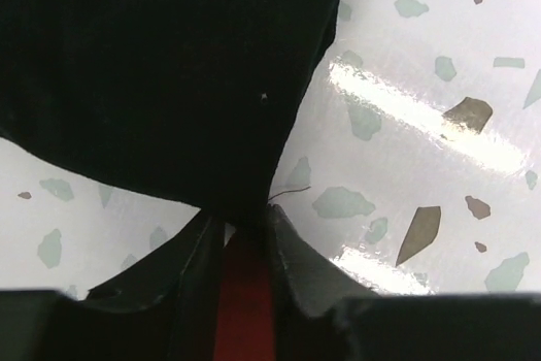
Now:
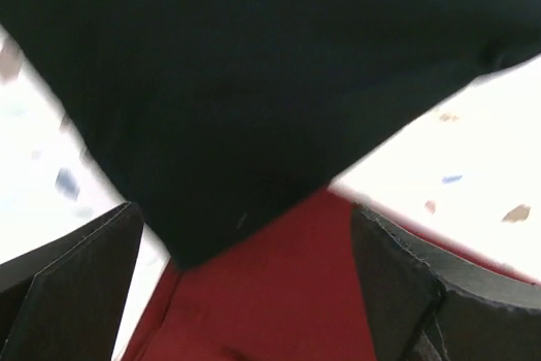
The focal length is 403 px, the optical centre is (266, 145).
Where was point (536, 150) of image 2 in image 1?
out of view
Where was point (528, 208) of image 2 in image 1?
out of view
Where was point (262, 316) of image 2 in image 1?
out of view
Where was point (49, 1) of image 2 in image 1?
out of view
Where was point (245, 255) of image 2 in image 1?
out of view
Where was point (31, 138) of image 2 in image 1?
out of view
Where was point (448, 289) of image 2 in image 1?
on the gripper
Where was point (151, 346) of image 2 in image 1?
out of view
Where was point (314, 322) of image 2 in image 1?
out of view
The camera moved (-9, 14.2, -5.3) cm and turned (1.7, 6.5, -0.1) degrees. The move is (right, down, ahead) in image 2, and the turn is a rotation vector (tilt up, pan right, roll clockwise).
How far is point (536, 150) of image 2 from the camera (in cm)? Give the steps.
In image 1: out of view, so can't triangulate
Depth by eye ≈ 22.3 cm
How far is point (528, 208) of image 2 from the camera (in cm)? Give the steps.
In image 1: out of view, so can't triangulate
Depth by eye ≈ 22.8 cm
